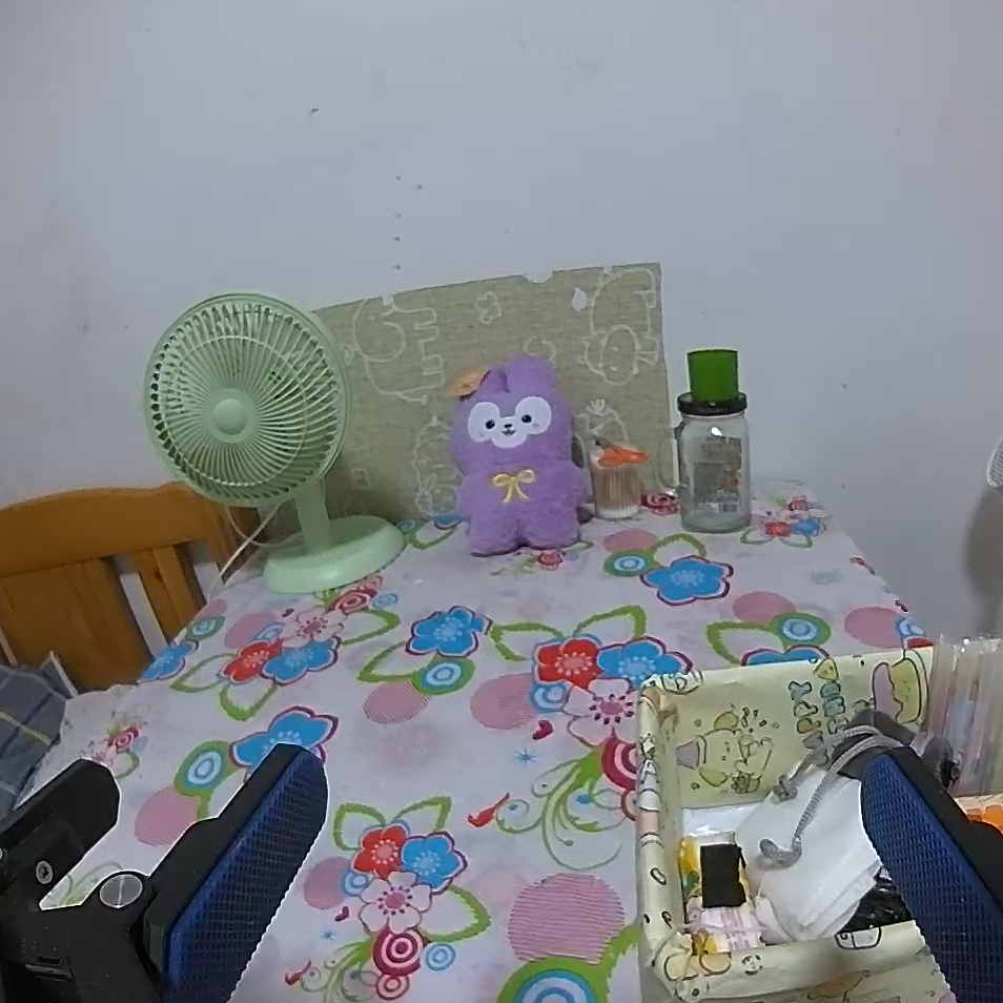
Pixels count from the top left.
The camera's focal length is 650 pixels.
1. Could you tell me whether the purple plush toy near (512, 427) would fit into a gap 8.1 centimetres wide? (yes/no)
No.
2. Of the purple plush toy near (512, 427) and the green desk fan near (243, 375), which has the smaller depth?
The green desk fan.
